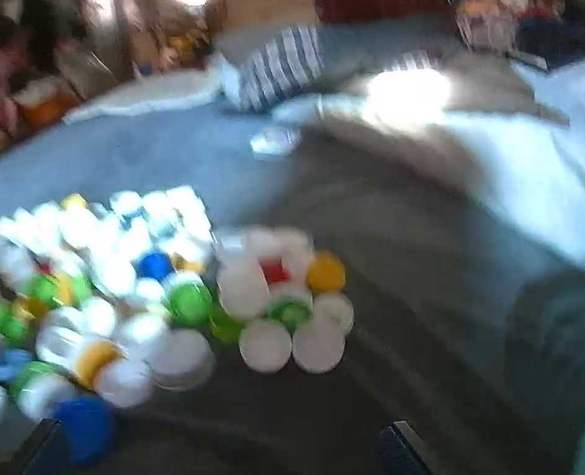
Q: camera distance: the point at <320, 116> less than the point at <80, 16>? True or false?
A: true
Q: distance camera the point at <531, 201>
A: 41.5 centimetres
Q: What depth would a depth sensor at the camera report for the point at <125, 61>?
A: 239.4 centimetres
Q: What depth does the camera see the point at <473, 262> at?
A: 33.4 centimetres
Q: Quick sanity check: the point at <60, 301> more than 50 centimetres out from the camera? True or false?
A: false
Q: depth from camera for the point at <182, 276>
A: 26.2 centimetres
